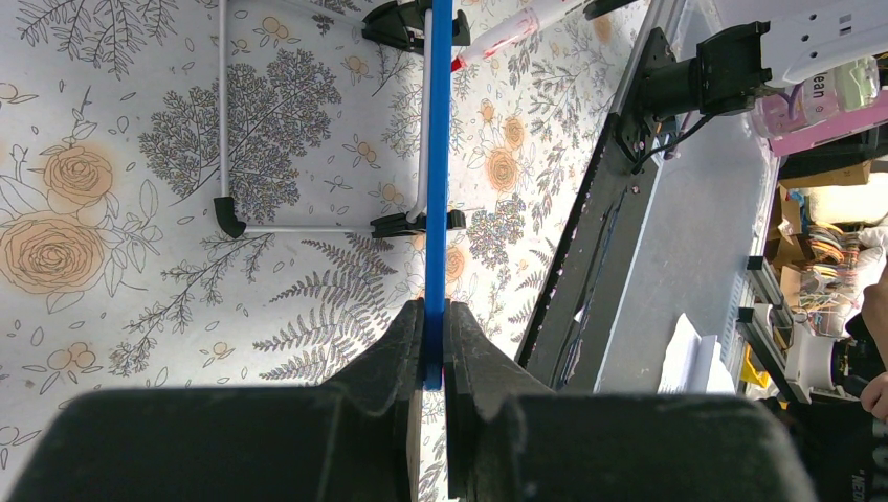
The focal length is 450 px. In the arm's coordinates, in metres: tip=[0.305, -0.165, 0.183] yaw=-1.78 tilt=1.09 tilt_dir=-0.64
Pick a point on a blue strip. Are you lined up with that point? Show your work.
Blue strip: at (439, 282)
Where the gripper would land, going straight down: (269, 298)
Gap right in the picture ≈ -0.013 m (measured parallel to the ground, though from here the point appears right of the landing spot)
Gap up in the picture ≈ 0.009 m
Picture right, in the arm's axes = (cos(yaw), sin(yaw)) = (cos(-1.78), sin(-1.78)) = (-0.208, -0.978)
Picture up, in the arm's axes = (-sin(yaw), cos(yaw)) = (0.978, -0.208)
Move = gap right * picture right + gap up * picture up = -0.013 * (-0.208, -0.978) + 0.009 * (0.978, -0.208) = (0.012, 0.011) m
New position = tip + move = (0.305, -0.165) + (0.012, 0.011) = (0.317, -0.154) m
Distance to move = sqrt(0.012^2 + 0.011^2) = 0.016 m
Lined up (within 0.02 m)? 0.016 < 0.02, so yes
